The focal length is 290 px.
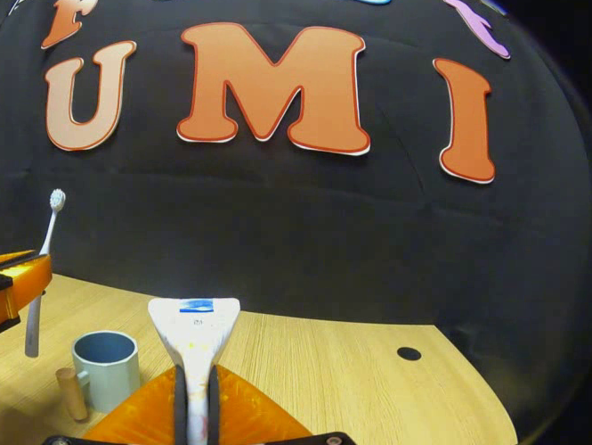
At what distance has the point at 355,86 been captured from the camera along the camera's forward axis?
18.21 inches

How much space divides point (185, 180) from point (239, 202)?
0.379 feet

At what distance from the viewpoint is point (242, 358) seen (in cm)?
40.8

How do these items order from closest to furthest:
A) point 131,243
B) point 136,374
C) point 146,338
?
point 136,374
point 146,338
point 131,243

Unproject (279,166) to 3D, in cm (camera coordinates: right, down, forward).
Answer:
(-2.4, -11.3, 50.6)

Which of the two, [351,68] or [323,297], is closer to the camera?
[351,68]

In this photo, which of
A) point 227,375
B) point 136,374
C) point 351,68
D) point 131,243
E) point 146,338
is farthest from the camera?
point 131,243

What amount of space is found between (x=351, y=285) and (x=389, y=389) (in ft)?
0.822

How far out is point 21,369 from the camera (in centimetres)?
20.1

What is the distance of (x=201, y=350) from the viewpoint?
12.2cm

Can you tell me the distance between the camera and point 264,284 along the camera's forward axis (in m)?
0.568

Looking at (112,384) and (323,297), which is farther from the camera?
(323,297)

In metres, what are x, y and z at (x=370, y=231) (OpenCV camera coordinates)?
(0.144, 0.016, 0.531)

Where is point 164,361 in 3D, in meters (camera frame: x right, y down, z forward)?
(-0.181, 0.236, 0.345)

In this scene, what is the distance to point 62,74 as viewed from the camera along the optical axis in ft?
1.488

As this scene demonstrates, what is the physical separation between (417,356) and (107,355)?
525 millimetres

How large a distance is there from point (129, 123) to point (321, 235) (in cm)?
46.3

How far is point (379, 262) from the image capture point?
549 mm

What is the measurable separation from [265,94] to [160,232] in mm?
378

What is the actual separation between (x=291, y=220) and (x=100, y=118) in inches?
19.00

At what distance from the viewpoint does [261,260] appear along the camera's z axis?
0.553 m

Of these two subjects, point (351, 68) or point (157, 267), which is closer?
point (351, 68)

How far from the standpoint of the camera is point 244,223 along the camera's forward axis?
534 millimetres
